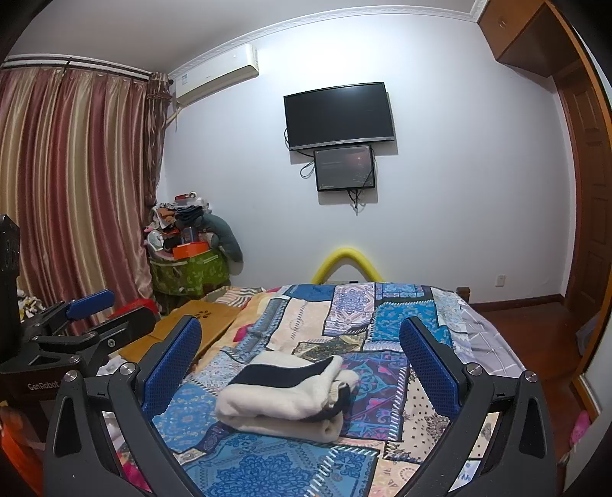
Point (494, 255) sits 52 in from the camera.
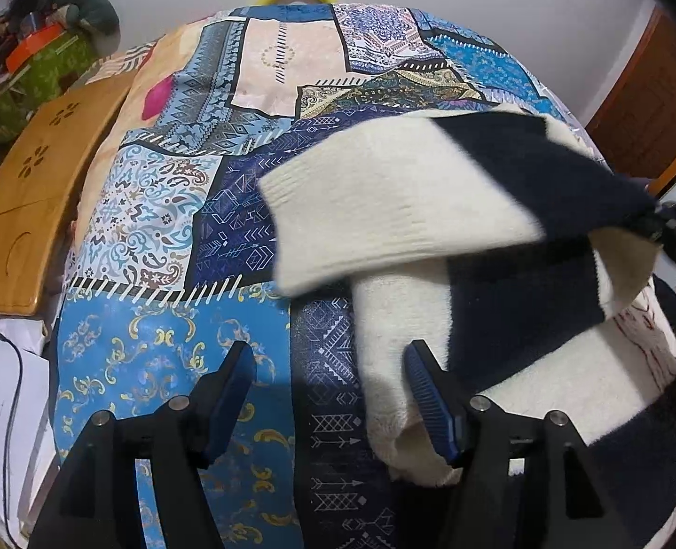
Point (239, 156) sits 9 in from the camera.
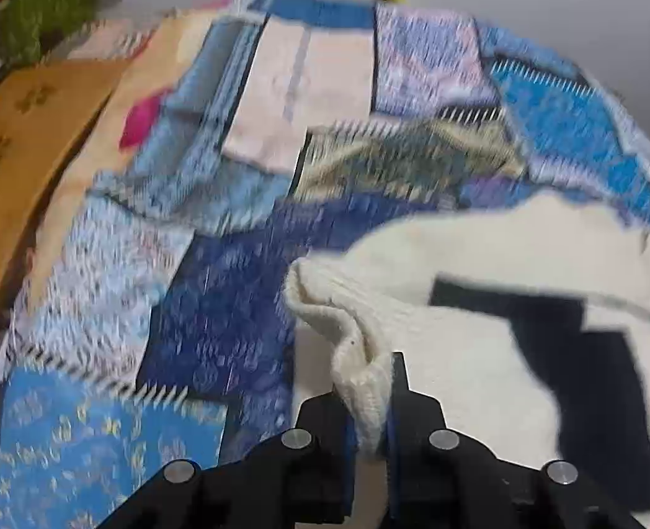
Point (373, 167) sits 15 in from the camera.
